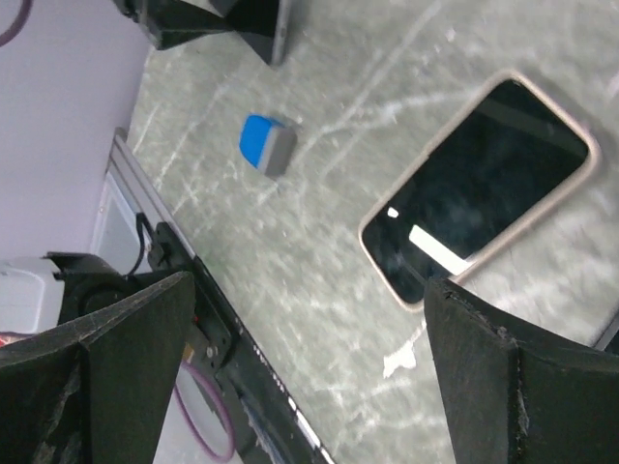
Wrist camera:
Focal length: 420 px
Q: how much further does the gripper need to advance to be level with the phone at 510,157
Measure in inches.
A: 4.0 inches
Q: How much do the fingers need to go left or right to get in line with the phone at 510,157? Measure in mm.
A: right by 109 millimetres
